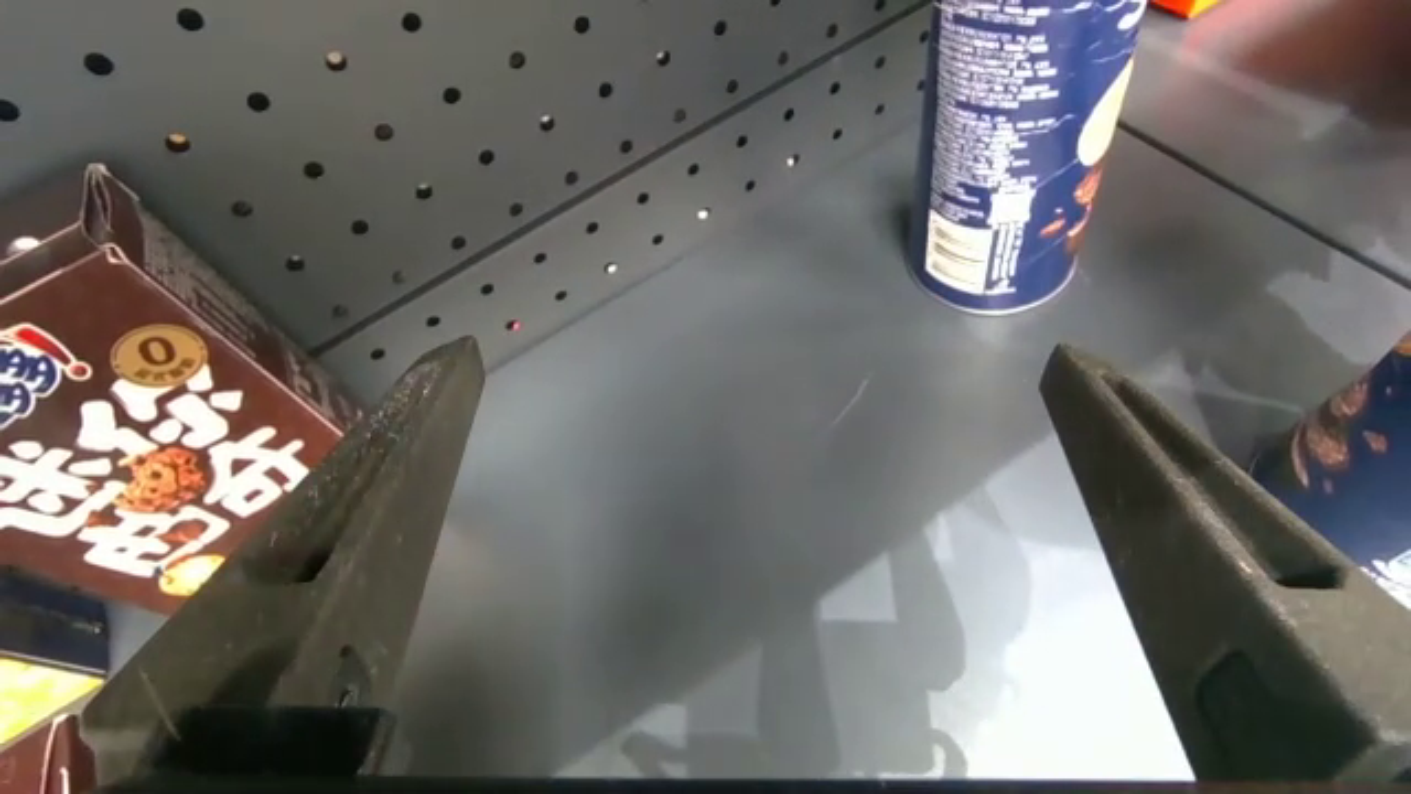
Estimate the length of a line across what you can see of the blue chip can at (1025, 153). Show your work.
Real span: about 5.5 cm
Edges: (922, 144), (1102, 160)
Apparent span = sqrt((1102 - 922)^2 + (160 - 144)^2) = 181 px
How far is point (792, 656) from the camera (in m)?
0.231
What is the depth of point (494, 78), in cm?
23.4
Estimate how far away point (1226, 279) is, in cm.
28.3
